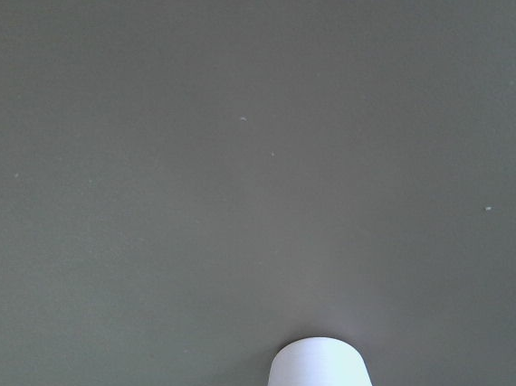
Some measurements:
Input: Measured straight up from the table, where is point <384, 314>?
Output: 0.000 m
